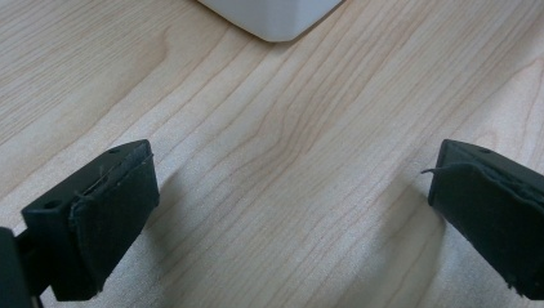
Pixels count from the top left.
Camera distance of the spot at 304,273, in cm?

8.8

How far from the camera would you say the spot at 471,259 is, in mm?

90

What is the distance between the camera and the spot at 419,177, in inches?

4.0

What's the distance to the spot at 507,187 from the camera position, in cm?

6.3

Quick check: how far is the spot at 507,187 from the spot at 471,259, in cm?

4.0

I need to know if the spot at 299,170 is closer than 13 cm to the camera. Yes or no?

Yes

